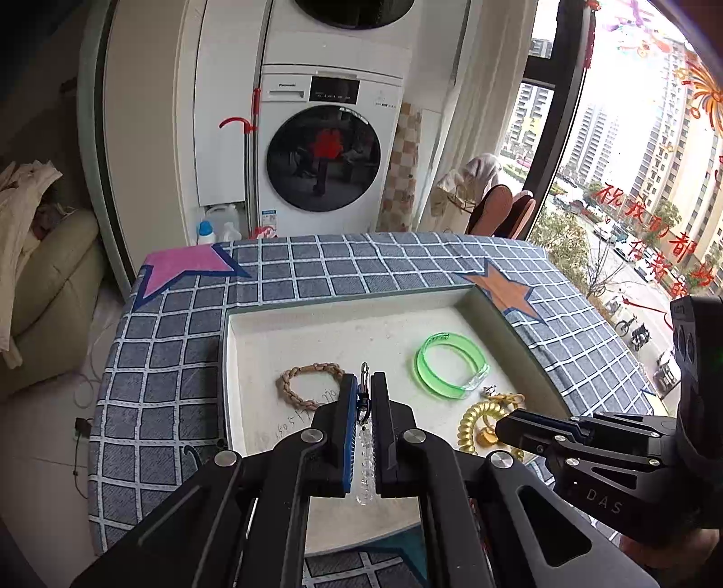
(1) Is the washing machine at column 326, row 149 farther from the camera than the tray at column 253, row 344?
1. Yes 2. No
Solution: 1. Yes
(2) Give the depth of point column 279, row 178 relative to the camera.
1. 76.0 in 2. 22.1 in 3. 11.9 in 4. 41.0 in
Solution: 4. 41.0 in
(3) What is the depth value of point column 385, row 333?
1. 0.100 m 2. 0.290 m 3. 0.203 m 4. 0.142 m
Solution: 2. 0.290 m
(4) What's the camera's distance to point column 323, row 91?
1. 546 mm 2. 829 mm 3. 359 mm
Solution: 2. 829 mm
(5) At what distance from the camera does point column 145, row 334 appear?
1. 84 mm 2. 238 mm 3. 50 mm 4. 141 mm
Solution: 2. 238 mm
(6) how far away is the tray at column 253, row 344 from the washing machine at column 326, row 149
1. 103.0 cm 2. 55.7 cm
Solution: 1. 103.0 cm
